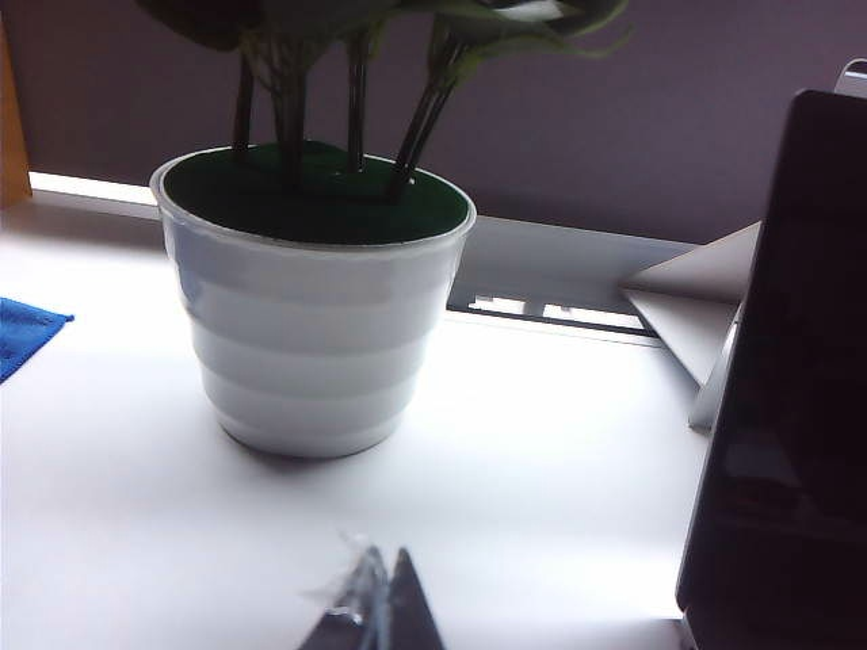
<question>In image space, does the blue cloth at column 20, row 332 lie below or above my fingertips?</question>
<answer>In the picture, the blue cloth at column 20, row 332 is above the fingertips.</answer>
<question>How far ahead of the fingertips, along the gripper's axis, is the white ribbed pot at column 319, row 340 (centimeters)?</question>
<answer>That'd be 17.9 centimeters.</answer>
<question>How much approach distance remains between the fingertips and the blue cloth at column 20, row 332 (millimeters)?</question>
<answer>It's 276 millimeters.</answer>
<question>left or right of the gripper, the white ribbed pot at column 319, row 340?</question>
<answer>From what I can see, left.</answer>
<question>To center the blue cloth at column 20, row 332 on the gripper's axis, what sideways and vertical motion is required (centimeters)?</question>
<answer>The sideways and vertical offset from the gripper's axis to the blue cloth at column 20, row 332 is 26.4 centimeters left and 11.5 centimeters down.</answer>
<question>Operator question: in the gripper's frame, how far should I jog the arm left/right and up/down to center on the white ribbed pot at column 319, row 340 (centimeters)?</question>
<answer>It's 5.0 centimeters left and 6.3 centimeters down in the gripper's frame.</answer>
